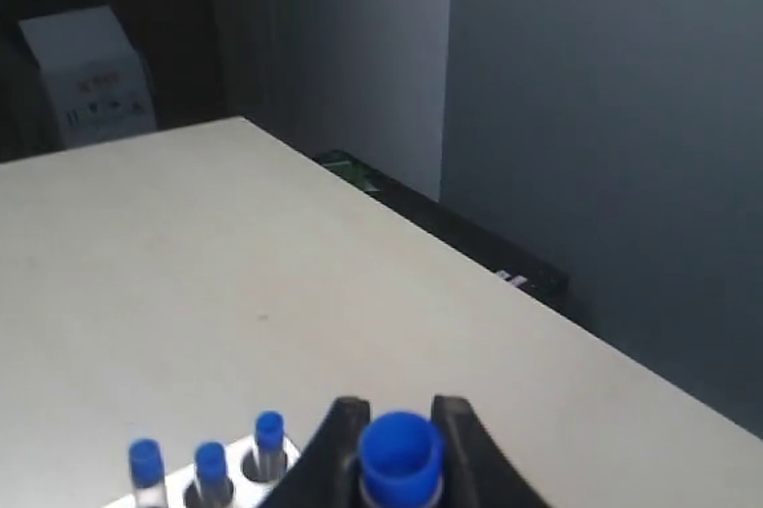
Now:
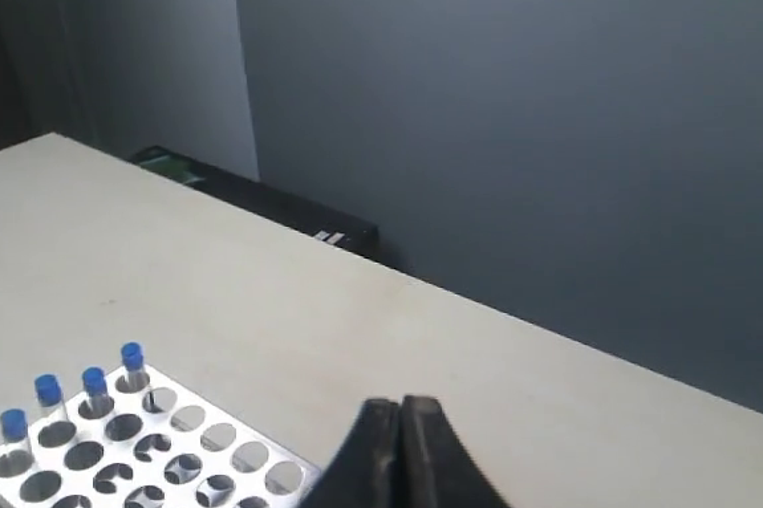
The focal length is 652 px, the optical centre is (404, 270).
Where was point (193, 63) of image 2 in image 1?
[395, 66]
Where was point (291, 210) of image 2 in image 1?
[469, 240]
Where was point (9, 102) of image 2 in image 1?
[213, 89]
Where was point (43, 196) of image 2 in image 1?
[218, 183]
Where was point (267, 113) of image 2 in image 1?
[465, 129]
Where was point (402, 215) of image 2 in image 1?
[606, 269]
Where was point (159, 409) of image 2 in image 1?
out of view
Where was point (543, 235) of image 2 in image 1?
out of view
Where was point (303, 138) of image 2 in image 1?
[500, 162]
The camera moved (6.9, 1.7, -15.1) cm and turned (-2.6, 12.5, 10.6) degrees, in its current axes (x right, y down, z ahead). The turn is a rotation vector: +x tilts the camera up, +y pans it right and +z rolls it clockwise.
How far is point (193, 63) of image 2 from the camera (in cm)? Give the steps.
In image 1: (395, 66)
Lens distortion: small
With the camera's turn undone = (395, 66) rotated by (2.6, -12.5, -10.6) degrees = (207, 44)
Disparity in y = 44 - 63 = -19 px
Pixels from centre = 44 - 270 = -226 px
Depth = (focal length × move down - pixels from centre × move ahead) / disparity = (652 × 1.7 - (-226) × (-15.1)) / (-19) = (1108.4 - 3412.6) / (-19) = -2304.2 / (-19) = 121.3 cm
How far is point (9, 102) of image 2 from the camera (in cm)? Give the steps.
In image 1: (213, 89)
Lens distortion: small
With the camera's turn undone = (213, 89) rotated by (2.6, -12.5, -10.6) degrees = (4, 94)
Disparity in y = 94 - 102 = -8 px, too small to triangulate
Depth by eye ≈ 172.8 cm
